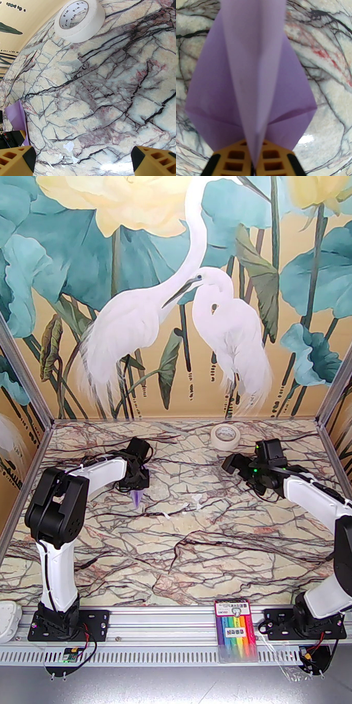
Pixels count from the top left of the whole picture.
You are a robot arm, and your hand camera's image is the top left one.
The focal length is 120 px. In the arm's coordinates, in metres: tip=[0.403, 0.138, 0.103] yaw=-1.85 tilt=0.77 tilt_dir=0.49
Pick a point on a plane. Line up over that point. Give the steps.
Plane: pixel (17, 117)
Going straight down, the gripper lands at: (122, 121)
Offset right in the image ~ -0.354 m
Offset up in the image ~ -0.035 m (measured parallel to the ground, though from here the point appears above the landing spot)
Image right, in the arm's axes = (cos(yaw), sin(yaw)) = (cos(-1.85), sin(-1.85)) = (-0.276, -0.961)
Image up, in the arm's axes = (-sin(yaw), cos(yaw)) = (0.961, -0.276)
Move = offset right * image right + offset up * image up = -0.354 * (-0.276, -0.961) + (-0.035) * (0.961, -0.276) = (0.064, 0.350) m
New position = tip + move = (0.403, 0.138) + (0.064, 0.350) = (0.467, 0.488) m
Length of the move = sqrt(0.064**2 + 0.350**2) = 0.356 m
Already lined up (within 0.02 m)? 0.356 >= 0.02, so no
